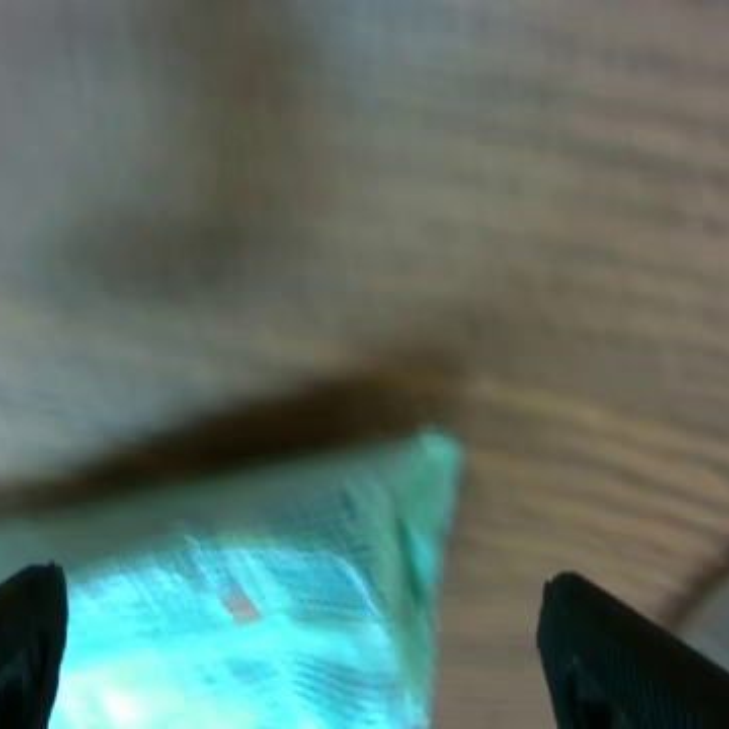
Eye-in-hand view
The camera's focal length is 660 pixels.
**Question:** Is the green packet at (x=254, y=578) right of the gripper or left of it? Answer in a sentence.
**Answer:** Relative to my fingers, the green packet at (x=254, y=578) is on my left.

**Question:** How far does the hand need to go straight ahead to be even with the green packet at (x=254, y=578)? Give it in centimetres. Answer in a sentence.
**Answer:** In the pointing direction, the distance still to close between the jaws and the green packet at (x=254, y=578) is 3.6 centimetres.

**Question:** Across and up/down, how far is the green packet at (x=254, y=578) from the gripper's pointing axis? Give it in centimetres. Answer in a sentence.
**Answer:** To center the green packet at (x=254, y=578) on the tool axis, the gripper moves 1.2 centimetres to the left and 2.9 centimetres down.

